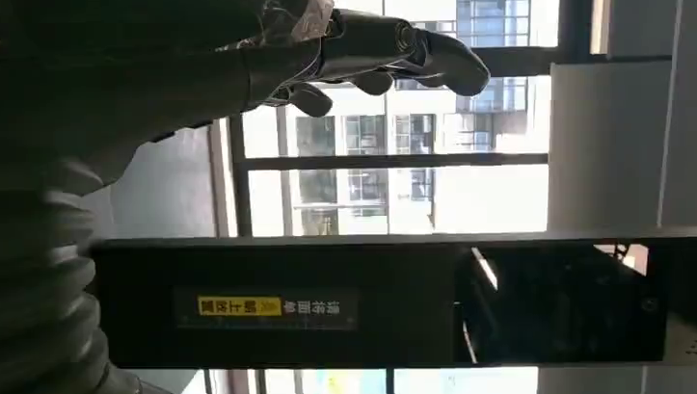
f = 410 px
Tell me how far into the scene point (481, 127) sits, measured from the camera.
1) 1.605 m
2) 1.090 m
3) 2.363 m
Answer:
3) 2.363 m
Estimate the distance that separates point (692, 268) and point (601, 92).
1) 3.621 m
2) 2.001 m
3) 1.106 m
4) 6.552 m
Answer:
2) 2.001 m
In terms of distance to the camera, which is greater: point (601, 92) or point (646, 351)?
1) point (601, 92)
2) point (646, 351)
Answer:
1) point (601, 92)
What distance separates point (635, 355) from the camera?
1) 0.414 m
2) 0.200 m
Answer:
1) 0.414 m
